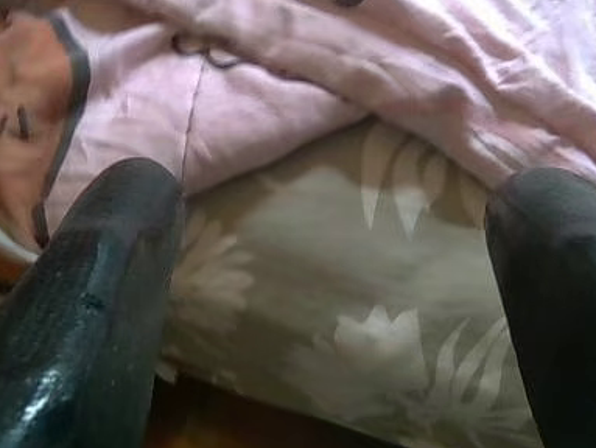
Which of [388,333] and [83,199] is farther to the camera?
[388,333]

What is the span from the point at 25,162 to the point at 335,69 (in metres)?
0.171

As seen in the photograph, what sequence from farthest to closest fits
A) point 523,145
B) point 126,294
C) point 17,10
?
point 17,10, point 523,145, point 126,294

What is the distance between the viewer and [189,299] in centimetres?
37.1

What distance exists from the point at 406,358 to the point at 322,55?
0.168m

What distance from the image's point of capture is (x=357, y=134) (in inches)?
13.65

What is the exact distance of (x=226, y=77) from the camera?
1.104 ft

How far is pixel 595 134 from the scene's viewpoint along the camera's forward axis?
12.28 inches

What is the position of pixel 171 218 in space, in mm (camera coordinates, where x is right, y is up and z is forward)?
(-19, 1, 95)

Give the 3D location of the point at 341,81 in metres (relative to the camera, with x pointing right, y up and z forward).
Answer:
(0.022, 0.076, 0.328)

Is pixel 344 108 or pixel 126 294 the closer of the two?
pixel 126 294

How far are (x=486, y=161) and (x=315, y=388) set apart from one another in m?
0.183

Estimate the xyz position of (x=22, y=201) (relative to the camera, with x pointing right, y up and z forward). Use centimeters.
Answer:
(-14.5, 1.2, 32.6)

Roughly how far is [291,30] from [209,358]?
0.236m

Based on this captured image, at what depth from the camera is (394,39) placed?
0.326 meters

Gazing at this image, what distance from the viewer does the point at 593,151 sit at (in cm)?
31.4

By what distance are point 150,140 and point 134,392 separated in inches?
10.48

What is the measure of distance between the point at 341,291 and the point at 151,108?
143 millimetres

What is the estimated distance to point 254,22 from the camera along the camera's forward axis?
0.338 meters

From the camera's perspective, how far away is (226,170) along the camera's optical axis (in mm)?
334

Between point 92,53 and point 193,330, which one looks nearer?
point 92,53

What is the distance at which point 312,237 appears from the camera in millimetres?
344

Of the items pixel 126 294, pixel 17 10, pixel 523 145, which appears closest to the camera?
pixel 126 294
